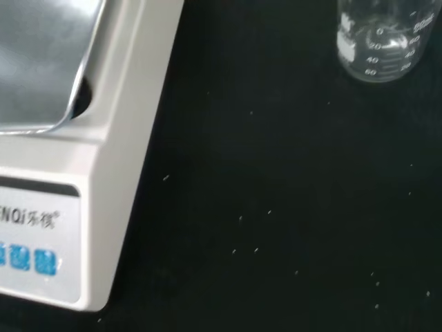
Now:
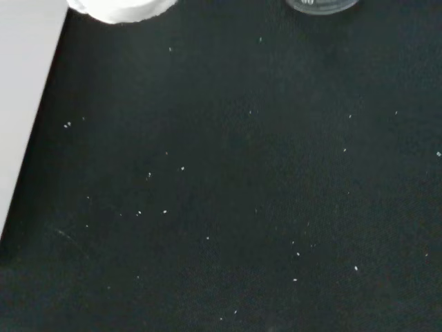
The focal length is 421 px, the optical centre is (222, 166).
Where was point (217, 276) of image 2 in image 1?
[309, 303]
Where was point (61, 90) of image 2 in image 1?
[159, 149]
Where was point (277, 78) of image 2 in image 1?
[345, 135]
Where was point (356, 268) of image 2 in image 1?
[430, 292]
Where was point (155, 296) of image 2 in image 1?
[255, 322]
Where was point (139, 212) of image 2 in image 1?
[235, 250]
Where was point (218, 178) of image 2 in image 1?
[302, 219]
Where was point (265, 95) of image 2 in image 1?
[336, 149]
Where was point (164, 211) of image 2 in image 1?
[257, 249]
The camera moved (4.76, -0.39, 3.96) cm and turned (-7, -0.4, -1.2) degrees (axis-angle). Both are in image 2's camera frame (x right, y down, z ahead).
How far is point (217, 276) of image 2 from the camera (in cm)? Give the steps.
Match in image 1: (309, 303)
Lens distortion: small
With the camera's turn undone = (309, 303) rotated by (7, 0.4, 1.2) degrees = (307, 250)
Disparity in x = 307 − 217 = 90 px
Pixels from centre = 307 − 222 = 85 px
Depth = (focal length × move right − pixels from centre × move ahead) ÷ disparity = (421 × 4.76 − 85 × 3.96) ÷ 90 = (2003.96 − 336.6) ÷ 90 = 1667.36 ÷ 90 = 18.5 cm
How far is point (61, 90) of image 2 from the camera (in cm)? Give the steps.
Match in image 1: (159, 149)
Lens distortion: small
With the camera's turn undone = (159, 149) rotated by (7, 0.4, 1.2) degrees = (162, 96)
Disparity in x = 162 − 61 = 101 px
Pixels from centre = 162 − 222 = -60 px
Depth = (focal length × move right − pixels from centre × move ahead) ÷ disparity = (421 × 4.76 − (-60) × 3.96) ÷ 101 = (2003.96 − (-237.6)) ÷ 101 = 2241.56 ÷ 101 = 22.2 cm
